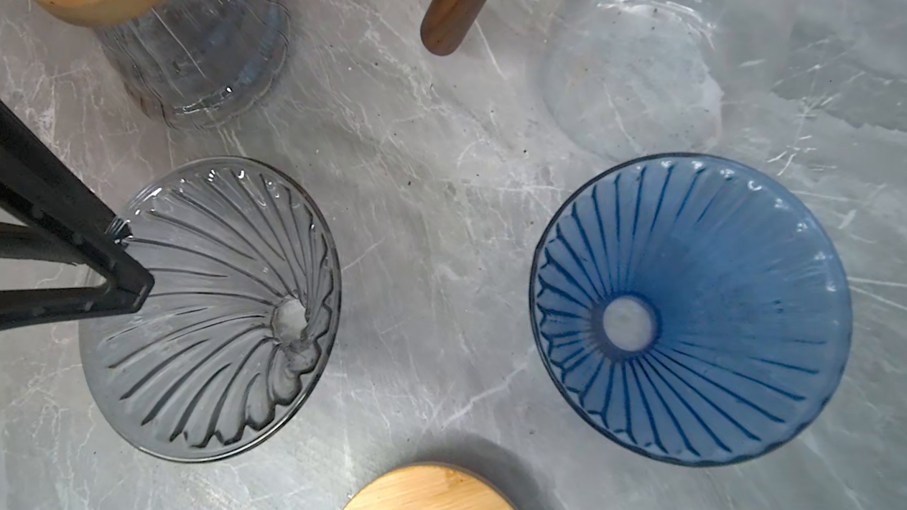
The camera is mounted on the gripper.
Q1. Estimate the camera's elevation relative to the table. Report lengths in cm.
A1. 24.8

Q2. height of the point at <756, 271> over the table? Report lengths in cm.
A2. 6.7

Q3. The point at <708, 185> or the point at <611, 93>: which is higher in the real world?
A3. point at <708, 185>

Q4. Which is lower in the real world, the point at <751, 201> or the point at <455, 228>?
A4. point at <455, 228>

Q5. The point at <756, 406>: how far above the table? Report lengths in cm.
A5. 7.0

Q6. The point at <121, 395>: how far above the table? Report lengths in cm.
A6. 8.1

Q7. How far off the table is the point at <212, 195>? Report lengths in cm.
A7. 7.4

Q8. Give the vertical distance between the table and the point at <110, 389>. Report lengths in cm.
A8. 8.3

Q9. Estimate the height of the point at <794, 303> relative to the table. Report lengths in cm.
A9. 7.2

